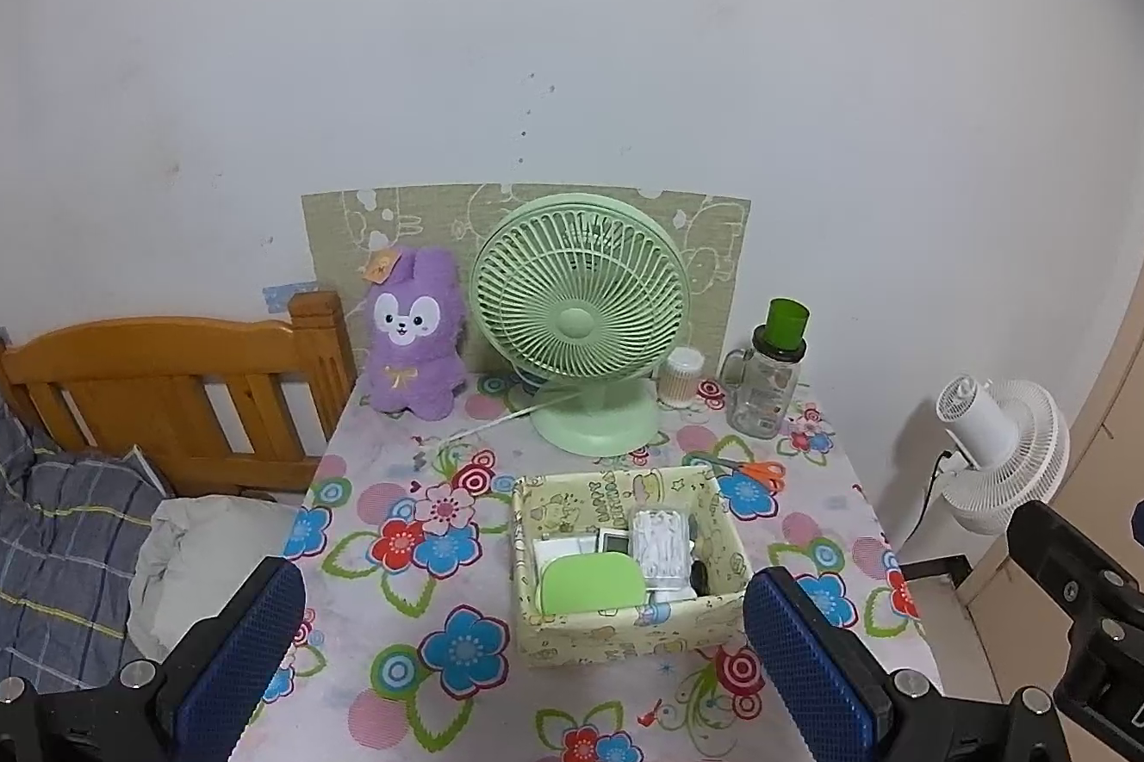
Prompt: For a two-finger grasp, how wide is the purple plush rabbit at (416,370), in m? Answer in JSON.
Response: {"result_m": 0.112}

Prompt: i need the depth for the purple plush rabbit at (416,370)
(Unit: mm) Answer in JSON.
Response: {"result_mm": 671}

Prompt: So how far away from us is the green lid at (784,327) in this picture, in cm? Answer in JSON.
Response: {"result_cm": 57.7}

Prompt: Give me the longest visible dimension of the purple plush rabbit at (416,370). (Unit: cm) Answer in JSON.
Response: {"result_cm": 21.7}

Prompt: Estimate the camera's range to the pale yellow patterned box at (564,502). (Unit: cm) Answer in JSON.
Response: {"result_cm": 51.0}

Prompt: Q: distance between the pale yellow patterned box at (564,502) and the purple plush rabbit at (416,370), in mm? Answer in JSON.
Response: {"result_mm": 278}

